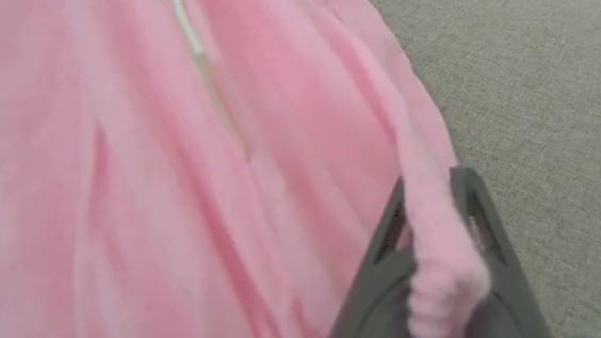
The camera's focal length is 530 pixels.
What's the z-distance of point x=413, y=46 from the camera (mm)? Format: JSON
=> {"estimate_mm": 239}
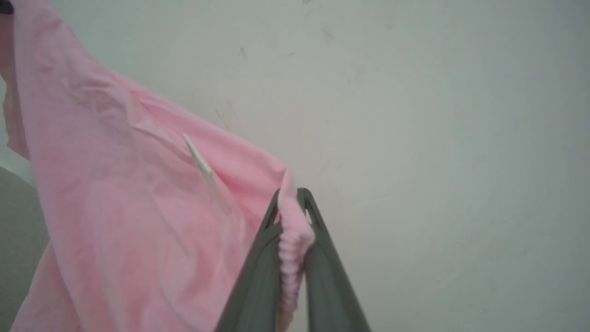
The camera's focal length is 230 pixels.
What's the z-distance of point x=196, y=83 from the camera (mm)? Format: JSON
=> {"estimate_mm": 334}
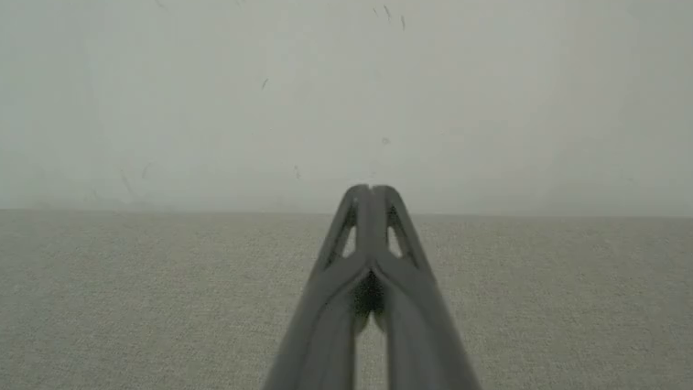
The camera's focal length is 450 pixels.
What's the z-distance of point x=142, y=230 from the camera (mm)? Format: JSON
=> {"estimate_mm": 458}
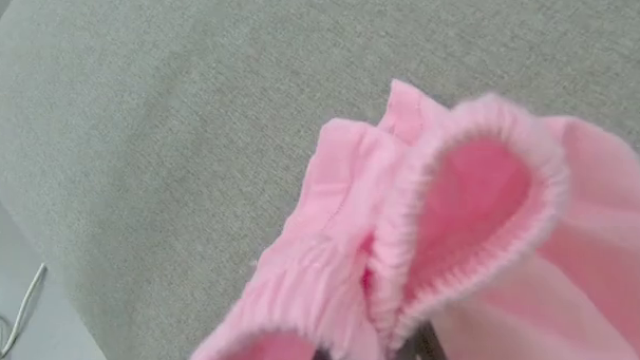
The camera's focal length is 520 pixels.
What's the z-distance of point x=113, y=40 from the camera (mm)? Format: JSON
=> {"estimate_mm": 397}
